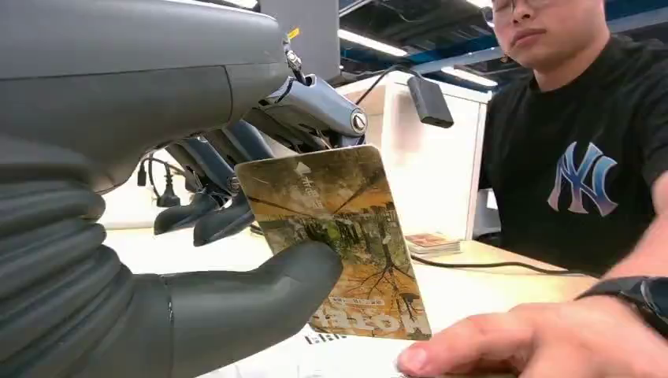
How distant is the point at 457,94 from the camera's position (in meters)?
0.493

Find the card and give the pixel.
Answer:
(334, 237)

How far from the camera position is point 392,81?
0.436 m
